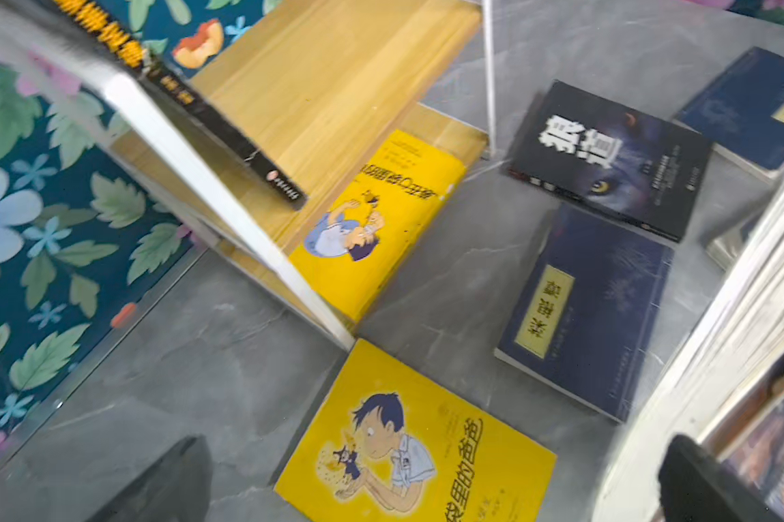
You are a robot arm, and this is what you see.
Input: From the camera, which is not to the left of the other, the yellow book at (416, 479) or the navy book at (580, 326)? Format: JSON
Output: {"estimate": "the navy book"}
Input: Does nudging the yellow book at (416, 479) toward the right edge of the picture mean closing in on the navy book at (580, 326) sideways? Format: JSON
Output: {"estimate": "yes"}
